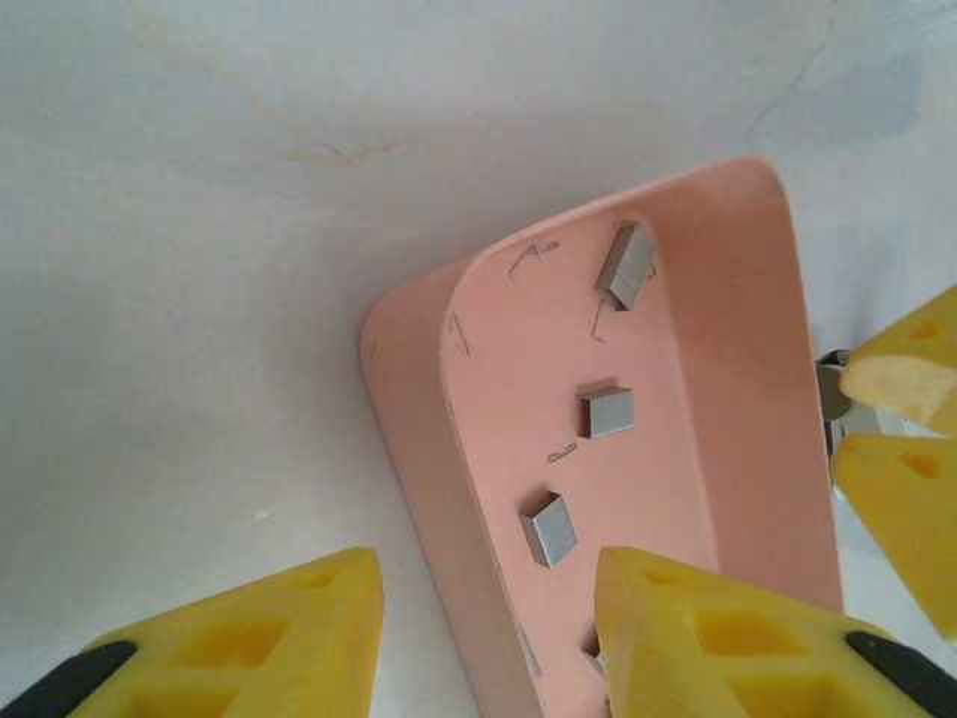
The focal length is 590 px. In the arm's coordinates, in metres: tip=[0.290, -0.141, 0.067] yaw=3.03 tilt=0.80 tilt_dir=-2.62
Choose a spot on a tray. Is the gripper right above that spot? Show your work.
Tray: pixel (748, 374)
Where the gripper would land: (344, 512)
Gap right in the picture ≈ 0.133 m
Gap up in the picture ≈ 0.027 m
Picture right, in the arm's axes = (cos(yaw), sin(yaw)) = (cos(3.03), sin(3.03)) = (-0.994, 0.111)
Picture up, in the arm's axes = (-sin(yaw), cos(yaw)) = (-0.111, -0.994)
Move = gap right × picture right + gap up × picture up = 0.133 × (-0.994, 0.111) + 0.027 × (-0.111, -0.994) = (-0.135, -0.012) m
New position = tip + move = (0.290, -0.141) + (-0.135, -0.012) = (0.155, -0.153) m
Distance to move = √((-0.135)² + (-0.012)²) = 0.136 m
Lined up (within 0.02 m)? 0.136 ≥ 0.02, so no
